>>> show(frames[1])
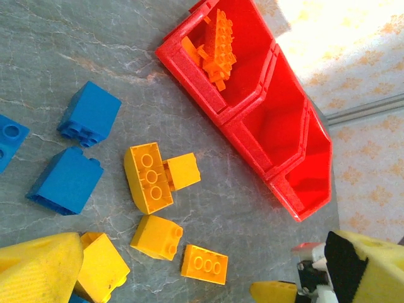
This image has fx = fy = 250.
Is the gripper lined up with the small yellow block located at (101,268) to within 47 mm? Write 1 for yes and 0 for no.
0
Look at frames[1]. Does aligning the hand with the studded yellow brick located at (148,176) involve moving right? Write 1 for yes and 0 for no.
0
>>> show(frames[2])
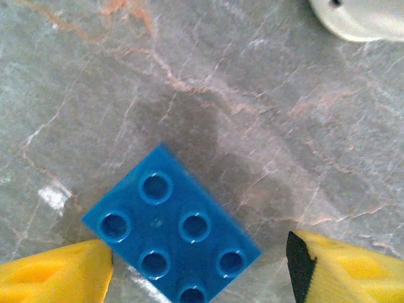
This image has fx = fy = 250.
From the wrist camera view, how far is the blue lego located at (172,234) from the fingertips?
About 25 mm.
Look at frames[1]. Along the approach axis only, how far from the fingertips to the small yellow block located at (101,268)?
About 53 mm.
